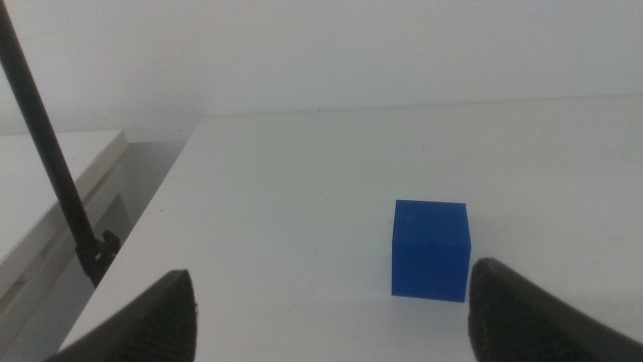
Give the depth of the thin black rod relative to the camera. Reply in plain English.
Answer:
41.4 centimeters from the camera.
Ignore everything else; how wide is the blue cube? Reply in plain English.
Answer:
5.0 centimeters wide.
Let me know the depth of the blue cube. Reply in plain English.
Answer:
I'd say 30.3 centimeters.
